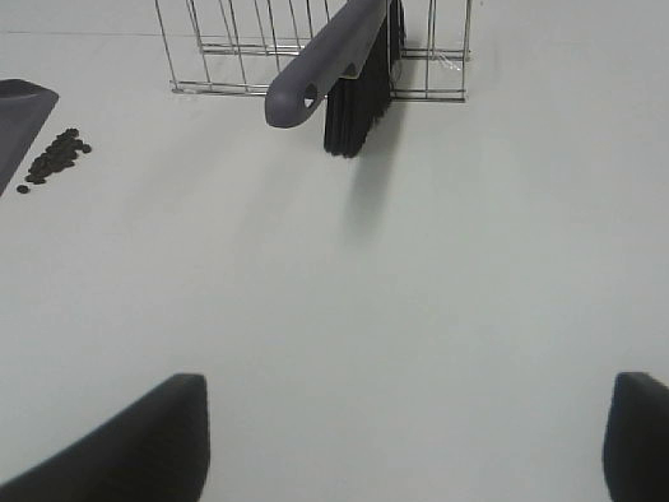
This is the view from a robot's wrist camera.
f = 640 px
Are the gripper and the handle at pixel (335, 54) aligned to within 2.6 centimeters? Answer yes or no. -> no
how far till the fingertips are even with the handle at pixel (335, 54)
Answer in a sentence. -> The approach depth from the fingertips to the handle at pixel (335, 54) is about 39.2 centimeters.
